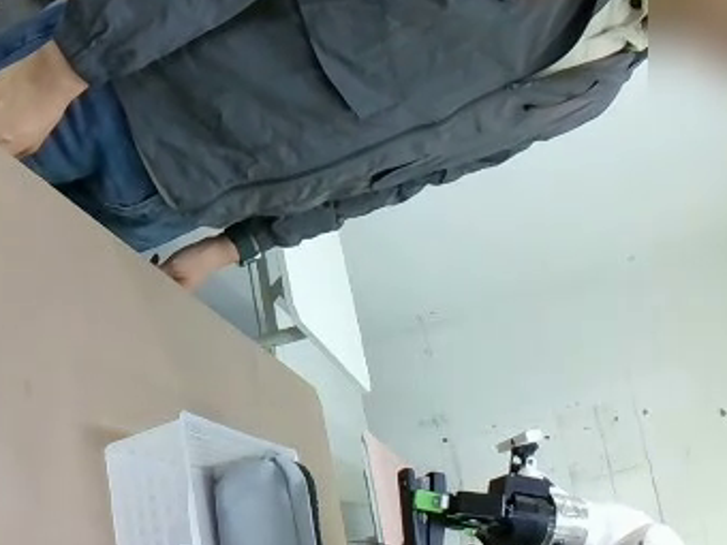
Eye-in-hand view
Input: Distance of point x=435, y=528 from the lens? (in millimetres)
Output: Looks like 874 millimetres.
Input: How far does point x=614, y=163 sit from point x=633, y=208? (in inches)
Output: roughly 14.3 inches
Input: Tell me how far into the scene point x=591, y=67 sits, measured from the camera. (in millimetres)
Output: Roughly 808 millimetres.
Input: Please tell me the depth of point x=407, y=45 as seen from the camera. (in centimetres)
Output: Around 72.4 centimetres.
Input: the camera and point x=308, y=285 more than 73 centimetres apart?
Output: Yep
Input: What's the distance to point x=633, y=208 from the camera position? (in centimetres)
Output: Depth: 351.6 centimetres.
